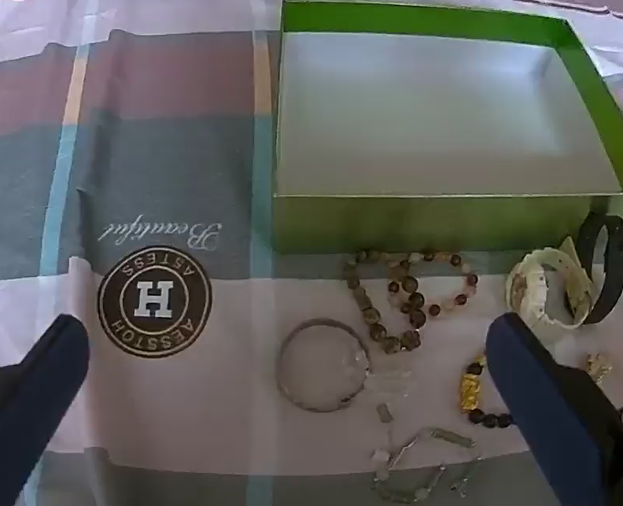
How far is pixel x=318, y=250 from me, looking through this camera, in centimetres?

About 33.5cm.

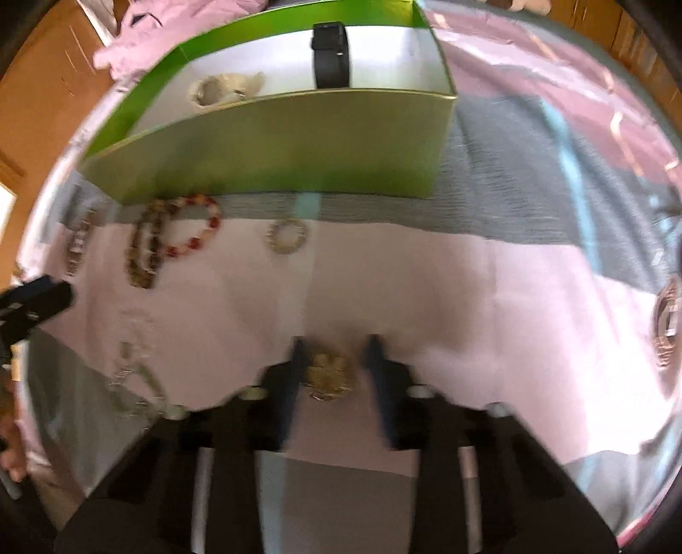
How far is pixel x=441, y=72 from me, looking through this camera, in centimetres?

About 8.3cm.

